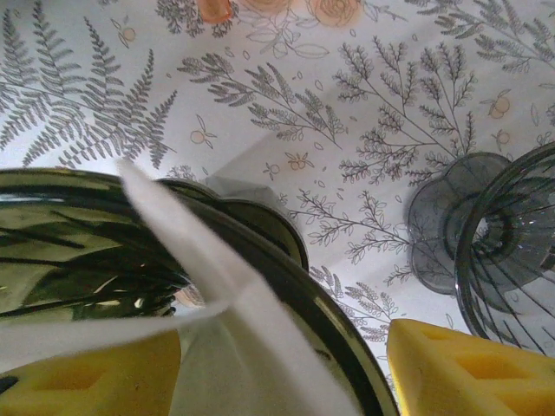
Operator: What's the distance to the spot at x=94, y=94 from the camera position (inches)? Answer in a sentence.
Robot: The distance from the camera to the spot at x=94, y=94 is 8.2 inches.
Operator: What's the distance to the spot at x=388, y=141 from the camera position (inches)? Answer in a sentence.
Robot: The distance from the camera to the spot at x=388, y=141 is 8.3 inches.
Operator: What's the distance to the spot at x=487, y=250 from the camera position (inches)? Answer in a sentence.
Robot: The distance from the camera to the spot at x=487, y=250 is 8.3 inches.
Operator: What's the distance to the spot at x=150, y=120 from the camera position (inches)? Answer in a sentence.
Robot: The distance from the camera to the spot at x=150, y=120 is 8.3 inches.
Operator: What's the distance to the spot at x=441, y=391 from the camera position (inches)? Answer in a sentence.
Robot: The distance from the camera to the spot at x=441, y=391 is 2.6 inches.
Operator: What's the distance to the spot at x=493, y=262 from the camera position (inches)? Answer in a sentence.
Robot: The distance from the camera to the spot at x=493, y=262 is 8.1 inches.
